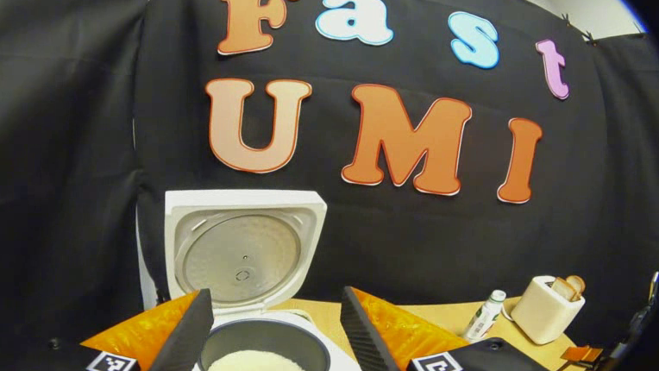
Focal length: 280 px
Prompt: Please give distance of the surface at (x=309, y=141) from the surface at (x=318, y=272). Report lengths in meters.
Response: 0.431

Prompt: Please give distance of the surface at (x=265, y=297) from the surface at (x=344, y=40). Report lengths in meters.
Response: 0.745

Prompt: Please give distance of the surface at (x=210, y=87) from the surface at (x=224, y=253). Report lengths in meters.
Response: 0.596

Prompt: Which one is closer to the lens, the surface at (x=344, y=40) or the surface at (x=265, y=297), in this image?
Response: surface at (x=265, y=297)

